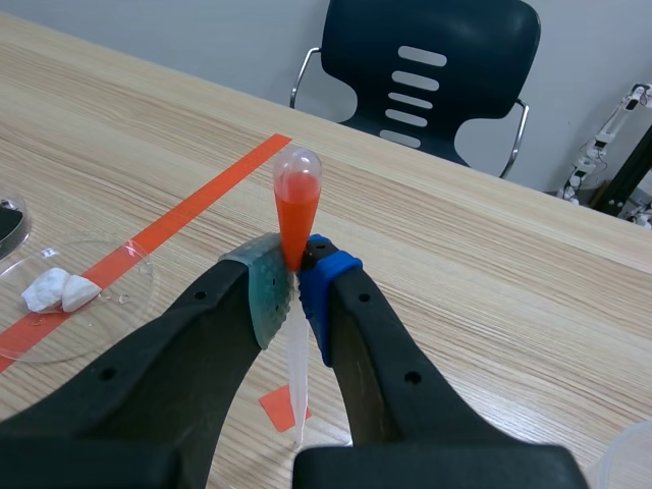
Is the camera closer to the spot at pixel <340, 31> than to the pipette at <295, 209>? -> No
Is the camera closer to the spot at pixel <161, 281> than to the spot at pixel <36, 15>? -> Yes
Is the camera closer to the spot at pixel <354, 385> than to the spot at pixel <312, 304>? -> Yes
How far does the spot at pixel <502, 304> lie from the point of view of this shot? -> ~270 mm
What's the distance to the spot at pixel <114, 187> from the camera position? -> ~309 mm
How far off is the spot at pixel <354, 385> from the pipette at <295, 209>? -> ~41 mm
